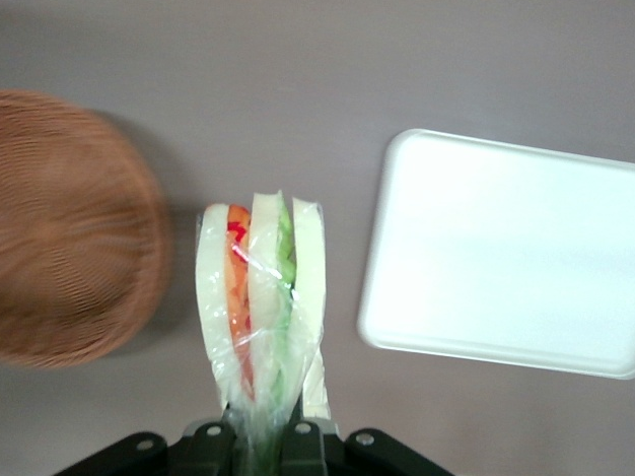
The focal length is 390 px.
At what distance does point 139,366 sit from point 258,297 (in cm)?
41.5

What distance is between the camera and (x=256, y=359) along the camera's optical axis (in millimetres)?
140

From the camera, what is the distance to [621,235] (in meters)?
0.476

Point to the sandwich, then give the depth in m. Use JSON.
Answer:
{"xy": [262, 299], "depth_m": 0.153}

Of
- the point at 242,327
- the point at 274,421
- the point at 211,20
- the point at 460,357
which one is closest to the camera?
the point at 274,421

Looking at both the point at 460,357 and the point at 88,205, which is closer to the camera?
the point at 88,205

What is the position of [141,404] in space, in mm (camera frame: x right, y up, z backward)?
(-225, -213, -499)

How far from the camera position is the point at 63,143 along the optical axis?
427 mm

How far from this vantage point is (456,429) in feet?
1.694

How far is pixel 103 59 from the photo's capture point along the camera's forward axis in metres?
0.431

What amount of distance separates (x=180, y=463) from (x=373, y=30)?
45.2 centimetres

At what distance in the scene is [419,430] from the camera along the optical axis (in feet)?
1.692

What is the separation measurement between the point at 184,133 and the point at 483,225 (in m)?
0.365

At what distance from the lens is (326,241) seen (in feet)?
1.542

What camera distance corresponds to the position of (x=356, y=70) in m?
0.439

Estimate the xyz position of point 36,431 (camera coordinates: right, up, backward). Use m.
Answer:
(-0.362, -0.249, -0.502)

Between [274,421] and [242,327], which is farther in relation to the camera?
[242,327]

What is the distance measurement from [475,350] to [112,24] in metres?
0.568
